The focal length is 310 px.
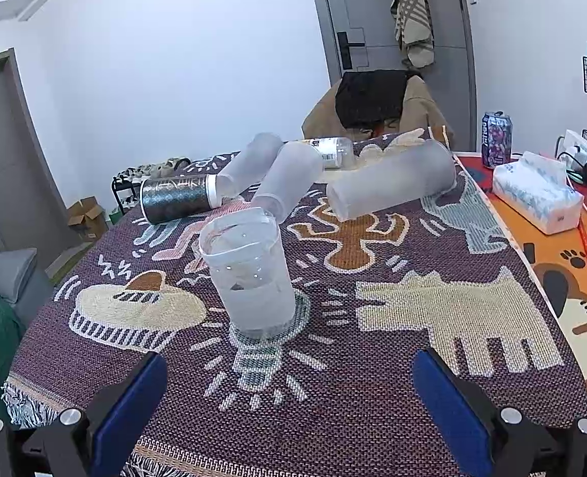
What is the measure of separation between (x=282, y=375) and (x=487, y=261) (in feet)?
0.84

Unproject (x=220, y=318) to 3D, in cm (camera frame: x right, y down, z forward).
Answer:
(-7.6, 8.3, 31.2)

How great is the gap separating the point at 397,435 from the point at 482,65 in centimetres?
191.1

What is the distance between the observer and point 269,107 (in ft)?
6.06

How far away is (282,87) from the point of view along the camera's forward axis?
1766mm

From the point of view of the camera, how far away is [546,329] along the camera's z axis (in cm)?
20.1

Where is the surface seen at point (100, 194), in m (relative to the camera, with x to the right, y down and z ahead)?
(-1.712, -0.421, 2.383)

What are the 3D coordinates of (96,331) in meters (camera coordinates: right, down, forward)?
(-0.247, 0.112, 0.321)

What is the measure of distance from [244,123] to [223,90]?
0.27 m

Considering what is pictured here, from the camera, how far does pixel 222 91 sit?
1.82 meters

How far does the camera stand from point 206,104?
6.159 feet

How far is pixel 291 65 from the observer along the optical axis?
1.68 m

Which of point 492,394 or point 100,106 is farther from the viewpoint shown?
point 100,106

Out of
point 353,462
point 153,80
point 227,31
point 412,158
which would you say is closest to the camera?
point 353,462

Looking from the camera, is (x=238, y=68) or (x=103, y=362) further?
(x=238, y=68)

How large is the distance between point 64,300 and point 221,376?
1.005 ft

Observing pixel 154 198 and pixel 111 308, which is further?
pixel 154 198

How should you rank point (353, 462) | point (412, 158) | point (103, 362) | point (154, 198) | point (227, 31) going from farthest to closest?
point (227, 31), point (154, 198), point (412, 158), point (103, 362), point (353, 462)

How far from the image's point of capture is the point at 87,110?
1950 millimetres

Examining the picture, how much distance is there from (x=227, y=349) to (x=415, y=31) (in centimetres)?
174.3

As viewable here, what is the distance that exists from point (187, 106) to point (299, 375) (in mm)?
2066

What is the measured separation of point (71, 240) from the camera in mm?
2490

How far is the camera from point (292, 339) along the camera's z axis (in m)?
0.27
